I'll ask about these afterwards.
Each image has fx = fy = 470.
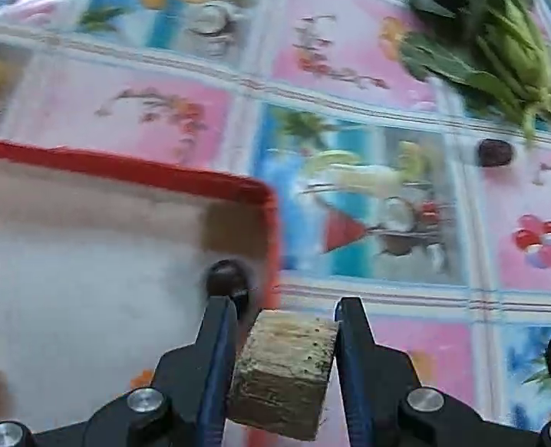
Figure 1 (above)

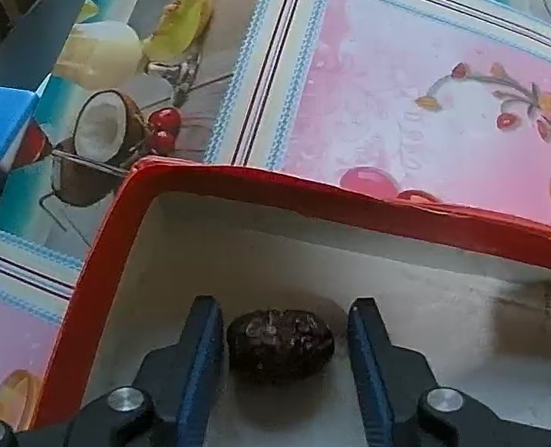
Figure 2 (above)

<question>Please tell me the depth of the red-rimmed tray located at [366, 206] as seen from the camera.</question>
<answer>11.1 centimeters.</answer>
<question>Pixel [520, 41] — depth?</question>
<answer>15.7 centimeters.</answer>
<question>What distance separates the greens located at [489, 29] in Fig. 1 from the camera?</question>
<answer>33.6 centimeters.</answer>
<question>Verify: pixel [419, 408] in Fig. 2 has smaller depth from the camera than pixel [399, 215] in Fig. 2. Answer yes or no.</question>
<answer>Yes.</answer>
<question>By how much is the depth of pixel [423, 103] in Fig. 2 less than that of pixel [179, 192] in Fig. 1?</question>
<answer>9.4 centimeters.</answer>
